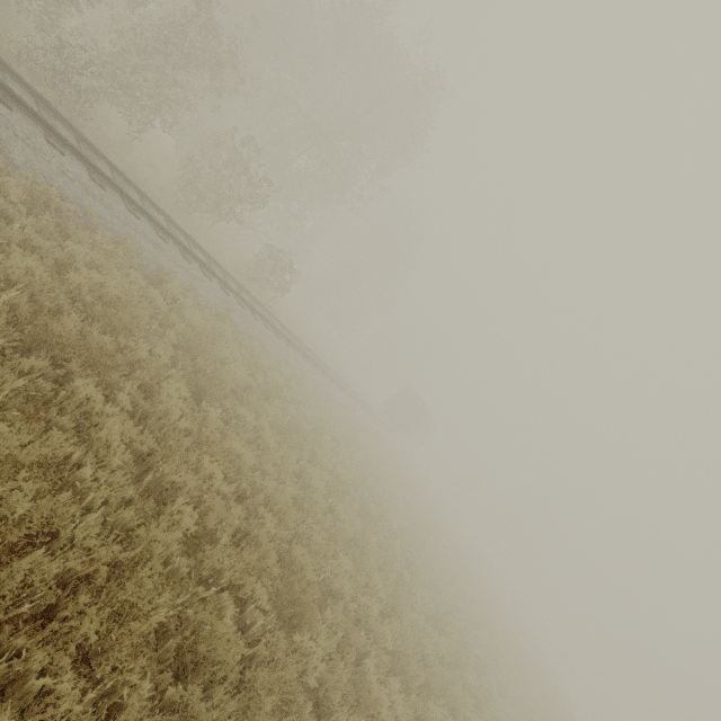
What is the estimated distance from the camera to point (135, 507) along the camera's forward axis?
4199 mm

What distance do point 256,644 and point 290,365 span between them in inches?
472

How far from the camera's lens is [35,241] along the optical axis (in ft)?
18.7

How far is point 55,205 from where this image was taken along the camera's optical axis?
701cm

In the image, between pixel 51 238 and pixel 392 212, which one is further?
pixel 392 212

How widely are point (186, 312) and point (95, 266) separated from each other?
2.40 metres

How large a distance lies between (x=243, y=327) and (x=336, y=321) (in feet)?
110

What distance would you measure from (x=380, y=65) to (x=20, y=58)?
18.0 meters

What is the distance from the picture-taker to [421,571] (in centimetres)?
1270

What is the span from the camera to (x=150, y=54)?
43.7 feet

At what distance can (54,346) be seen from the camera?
441cm

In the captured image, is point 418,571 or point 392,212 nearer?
point 418,571

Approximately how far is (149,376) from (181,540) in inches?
111

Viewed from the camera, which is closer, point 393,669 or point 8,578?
point 8,578

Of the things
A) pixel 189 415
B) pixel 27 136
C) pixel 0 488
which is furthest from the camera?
pixel 27 136

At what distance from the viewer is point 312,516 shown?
815cm

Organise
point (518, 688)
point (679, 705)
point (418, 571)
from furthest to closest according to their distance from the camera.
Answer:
point (679, 705) > point (518, 688) > point (418, 571)

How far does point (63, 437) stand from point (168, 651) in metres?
2.50

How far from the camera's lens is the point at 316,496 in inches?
339

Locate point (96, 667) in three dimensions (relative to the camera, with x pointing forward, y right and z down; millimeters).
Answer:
(2932, -2148, 2496)
